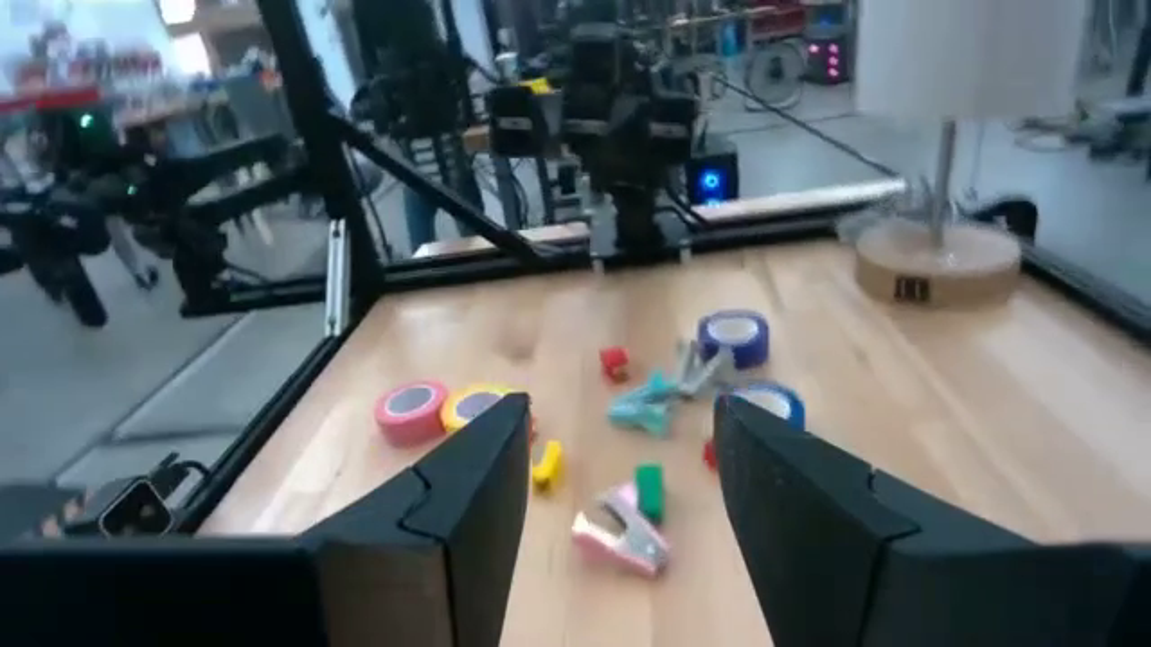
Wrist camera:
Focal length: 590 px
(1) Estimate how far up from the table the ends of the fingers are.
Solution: 0.214 metres.
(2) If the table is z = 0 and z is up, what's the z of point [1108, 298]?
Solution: 0.016 metres.
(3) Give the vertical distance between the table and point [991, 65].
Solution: 0.205 metres.
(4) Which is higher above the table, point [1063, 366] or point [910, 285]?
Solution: Point [910, 285].
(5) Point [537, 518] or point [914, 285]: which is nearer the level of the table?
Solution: Point [537, 518].
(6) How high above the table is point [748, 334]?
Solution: 0.024 metres.
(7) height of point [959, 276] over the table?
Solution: 0.030 metres.
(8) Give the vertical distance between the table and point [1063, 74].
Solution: 0.189 metres.
